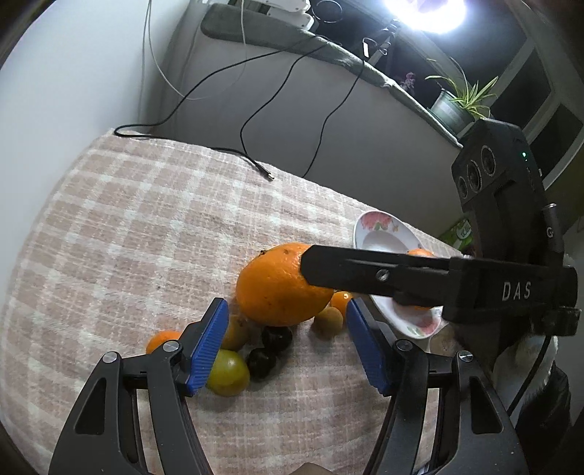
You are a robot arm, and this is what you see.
How far is the spot at column 322, row 213 from where the picture was taken? (in inches) No need to be exact. Answer in a sentence.
The camera is separated from the spot at column 322, row 213 by 11 inches.
Guess how far the spot at column 126, row 232 is from the lens. (in inches) No need to be exact. Answer in a sentence.
The spot at column 126, row 232 has a depth from the camera of 6 inches.
Where along the depth axis is the spot at column 396, row 212, counting from the camera? (in inches) No need to be exact. Answer in a sentence.
The estimated depth of the spot at column 396, row 212 from the camera is 30 inches.
Which is closest to the camera between the spot at column 189, row 114 and the spot at column 123, row 356? Answer in a sentence.
In the depth comparison of the spot at column 189, row 114 and the spot at column 123, row 356, the closer one is the spot at column 123, row 356.
Tell me which of the spot at column 429, row 114 and the spot at column 226, row 256 is more distant from the lens. Answer in a sentence.
Seen from the camera, of the spot at column 429, row 114 and the spot at column 226, row 256 the further one is the spot at column 429, row 114.
Can you estimate how far the spot at column 189, row 114 is from the spot at column 123, row 356? (in inches) No need to be exact. Answer in a sentence.
Going straight from the spot at column 123, row 356 to the spot at column 189, row 114 covers 20 inches.
